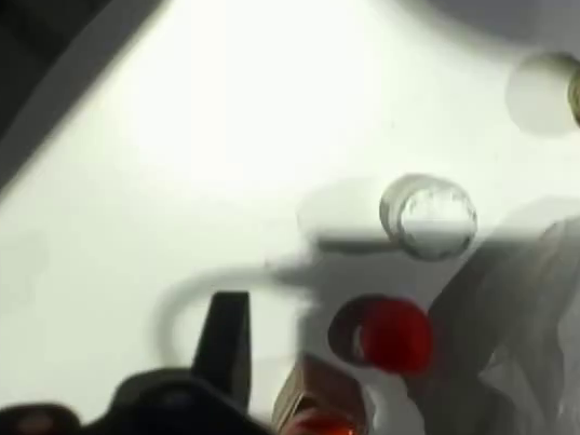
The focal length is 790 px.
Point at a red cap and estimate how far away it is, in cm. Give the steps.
Pixel: (395, 328)
Edge pixels: (358, 335), (431, 335)
Apparent span = 431 - 358 = 73 px
Real span ~ 4.4 cm
Depth = focal length * real span / apparent span = 790 * 4.4 / 73 = 47.6 cm
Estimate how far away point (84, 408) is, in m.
0.506
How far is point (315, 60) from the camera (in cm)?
48.2
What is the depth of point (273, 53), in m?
0.482
